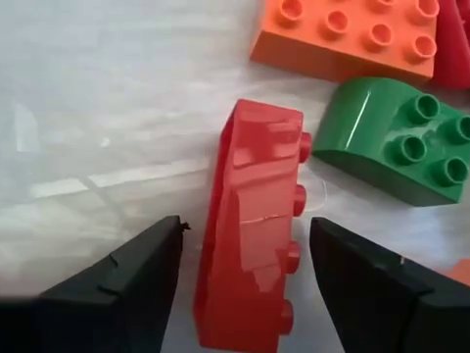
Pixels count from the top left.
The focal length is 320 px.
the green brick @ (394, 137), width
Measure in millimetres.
35 mm
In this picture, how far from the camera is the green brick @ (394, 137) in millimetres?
103 mm
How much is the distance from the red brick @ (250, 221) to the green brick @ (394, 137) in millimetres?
59 mm
